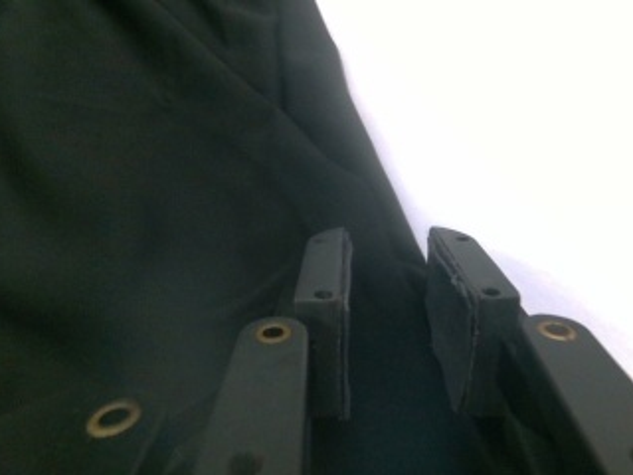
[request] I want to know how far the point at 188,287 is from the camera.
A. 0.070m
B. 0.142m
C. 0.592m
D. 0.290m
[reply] B
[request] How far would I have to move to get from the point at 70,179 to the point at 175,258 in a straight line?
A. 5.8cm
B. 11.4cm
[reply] A
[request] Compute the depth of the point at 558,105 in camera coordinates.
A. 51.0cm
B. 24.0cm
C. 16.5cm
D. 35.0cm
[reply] C
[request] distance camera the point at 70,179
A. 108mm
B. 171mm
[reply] B
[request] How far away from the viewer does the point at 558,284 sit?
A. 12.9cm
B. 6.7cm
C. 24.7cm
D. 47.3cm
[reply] A
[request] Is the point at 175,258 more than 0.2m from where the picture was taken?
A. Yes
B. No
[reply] B
